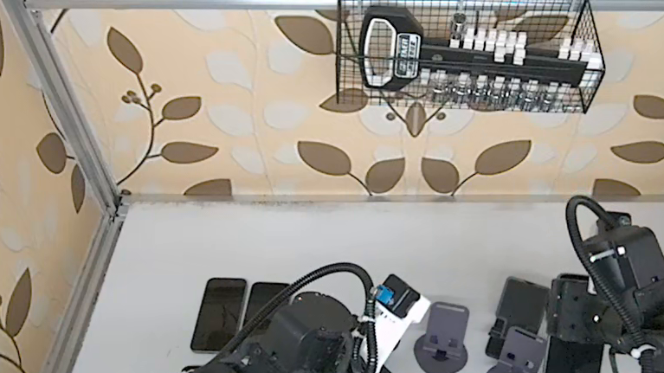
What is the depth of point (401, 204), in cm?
125.4
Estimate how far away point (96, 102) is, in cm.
111.1
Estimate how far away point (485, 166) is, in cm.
120.9
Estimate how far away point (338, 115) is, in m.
1.12
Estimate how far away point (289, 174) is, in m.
1.22
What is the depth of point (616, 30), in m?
0.99
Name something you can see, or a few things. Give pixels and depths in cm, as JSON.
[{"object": "black socket tool set", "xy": [396, 53], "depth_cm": 86.2}]
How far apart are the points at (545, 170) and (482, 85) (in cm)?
36.1
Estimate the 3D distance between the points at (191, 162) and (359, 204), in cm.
32.8
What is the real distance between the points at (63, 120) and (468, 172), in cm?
73.6
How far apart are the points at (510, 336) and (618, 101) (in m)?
0.48
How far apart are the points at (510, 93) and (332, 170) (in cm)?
43.1
